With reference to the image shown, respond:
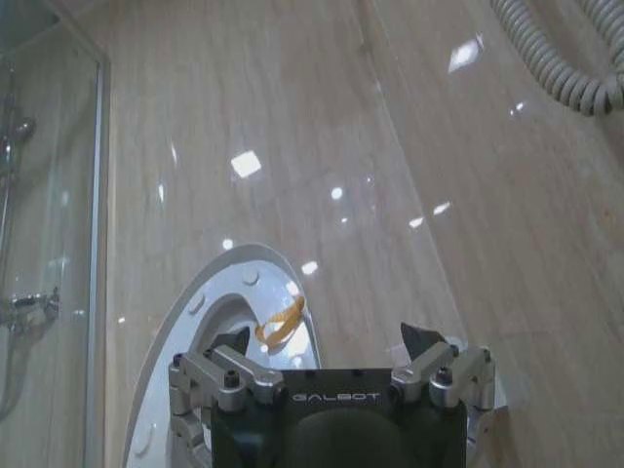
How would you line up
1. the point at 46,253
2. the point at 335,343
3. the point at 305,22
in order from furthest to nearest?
the point at 305,22
the point at 46,253
the point at 335,343

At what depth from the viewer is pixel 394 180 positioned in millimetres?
878

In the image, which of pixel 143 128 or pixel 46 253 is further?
pixel 143 128

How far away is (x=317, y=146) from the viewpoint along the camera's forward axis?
1.018m

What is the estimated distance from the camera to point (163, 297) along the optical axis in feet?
3.155

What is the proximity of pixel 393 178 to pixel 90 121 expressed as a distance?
4.043ft

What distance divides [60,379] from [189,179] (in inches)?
23.35

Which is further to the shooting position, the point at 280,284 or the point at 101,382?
the point at 101,382

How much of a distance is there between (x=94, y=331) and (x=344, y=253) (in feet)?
2.651

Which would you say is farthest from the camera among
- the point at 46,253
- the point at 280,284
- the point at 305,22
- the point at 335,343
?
the point at 305,22

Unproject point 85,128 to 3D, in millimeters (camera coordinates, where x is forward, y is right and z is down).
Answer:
(1248, -935, -340)

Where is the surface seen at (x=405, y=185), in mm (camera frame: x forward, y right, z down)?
(869, 239, -114)

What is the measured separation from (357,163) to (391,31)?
271 mm

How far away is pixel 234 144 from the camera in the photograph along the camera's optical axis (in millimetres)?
1129

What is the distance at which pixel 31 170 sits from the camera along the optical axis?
3.280 feet

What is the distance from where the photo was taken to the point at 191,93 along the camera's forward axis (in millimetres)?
1258

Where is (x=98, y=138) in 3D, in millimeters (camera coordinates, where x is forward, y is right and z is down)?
(1269, -894, -312)

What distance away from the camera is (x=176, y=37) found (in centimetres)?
136.9

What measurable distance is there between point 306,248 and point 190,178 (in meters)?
0.538

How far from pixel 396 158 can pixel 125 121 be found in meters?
1.124

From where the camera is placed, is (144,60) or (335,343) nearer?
(335,343)

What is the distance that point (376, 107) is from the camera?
1.001m

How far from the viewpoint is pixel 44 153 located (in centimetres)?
105.5
